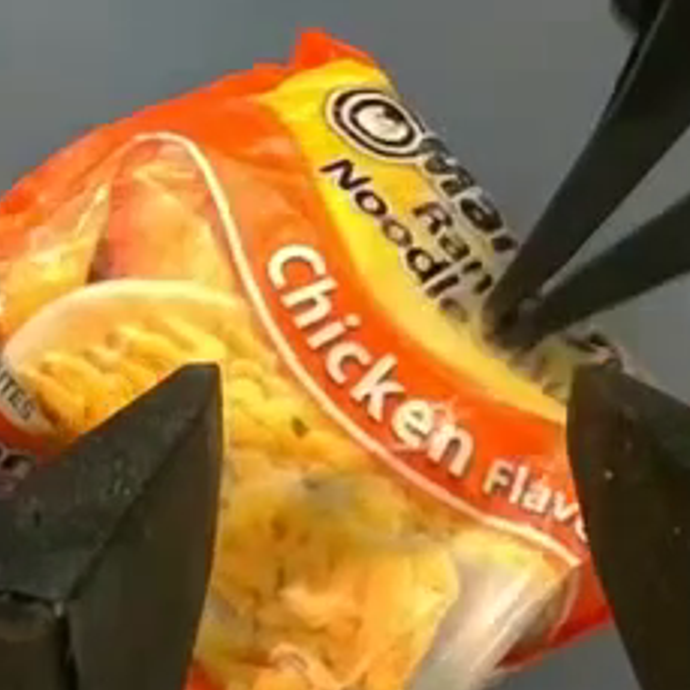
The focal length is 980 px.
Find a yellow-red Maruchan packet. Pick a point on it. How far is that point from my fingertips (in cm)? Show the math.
Where the fingertips would meet: pixel (400, 406), depth ≈ 11.0 cm
Yellow-red Maruchan packet: pixel (257, 230), depth ≈ 16.3 cm
Forward = object depth - fingertip depth = 16.3 - 11.0 = 5.3 cm
Right of the fingertips ≈ -1.9 cm
Down from the fingertips ≈ -2.0 cm
Straight-line distance = sqrt(forward^2 + right^2 + down^2) = sqrt(5.3^2 + (-1.9)^2 + (-2.0)^2) = 6.0 cm
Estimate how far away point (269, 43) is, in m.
0.239
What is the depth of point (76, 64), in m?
0.217
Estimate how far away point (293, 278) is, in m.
0.160
